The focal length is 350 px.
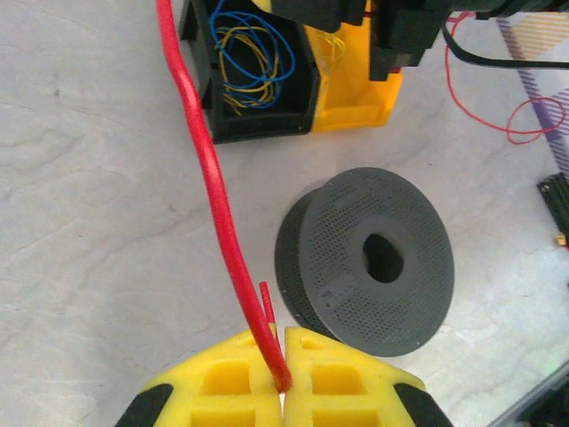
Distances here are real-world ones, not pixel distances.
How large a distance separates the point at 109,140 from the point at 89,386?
0.229 metres

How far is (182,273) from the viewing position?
0.349m

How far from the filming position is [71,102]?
346mm

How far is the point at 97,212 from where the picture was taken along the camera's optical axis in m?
0.332

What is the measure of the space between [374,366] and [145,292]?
0.996ft

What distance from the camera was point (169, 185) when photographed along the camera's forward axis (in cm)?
36.5

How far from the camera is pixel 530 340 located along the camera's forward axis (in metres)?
0.520

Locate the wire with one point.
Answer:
[212, 178]

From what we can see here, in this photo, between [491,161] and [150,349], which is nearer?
[150,349]

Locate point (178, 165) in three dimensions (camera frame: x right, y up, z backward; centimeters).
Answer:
(-10.8, 5.3, -37.4)

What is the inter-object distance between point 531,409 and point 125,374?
1.769 feet

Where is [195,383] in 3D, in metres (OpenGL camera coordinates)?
(-0.016, -0.031, -0.065)

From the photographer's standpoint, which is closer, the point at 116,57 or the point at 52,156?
the point at 52,156

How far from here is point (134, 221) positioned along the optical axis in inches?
13.52

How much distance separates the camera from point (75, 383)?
294mm

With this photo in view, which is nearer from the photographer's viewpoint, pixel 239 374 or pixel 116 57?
pixel 239 374

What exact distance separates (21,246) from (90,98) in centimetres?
15.9

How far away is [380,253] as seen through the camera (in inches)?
15.59
